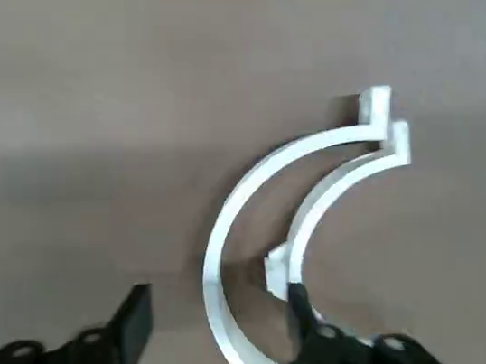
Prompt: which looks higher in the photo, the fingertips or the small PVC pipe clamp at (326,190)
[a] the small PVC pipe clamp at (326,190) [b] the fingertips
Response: [a]

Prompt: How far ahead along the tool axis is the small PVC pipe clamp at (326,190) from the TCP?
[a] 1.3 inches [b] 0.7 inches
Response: [b]

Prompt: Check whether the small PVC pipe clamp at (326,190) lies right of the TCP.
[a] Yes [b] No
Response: [a]

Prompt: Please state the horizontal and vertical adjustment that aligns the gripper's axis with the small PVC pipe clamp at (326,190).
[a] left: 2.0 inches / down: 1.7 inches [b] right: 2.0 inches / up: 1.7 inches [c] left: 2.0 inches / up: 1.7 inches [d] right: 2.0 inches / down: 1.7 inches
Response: [b]

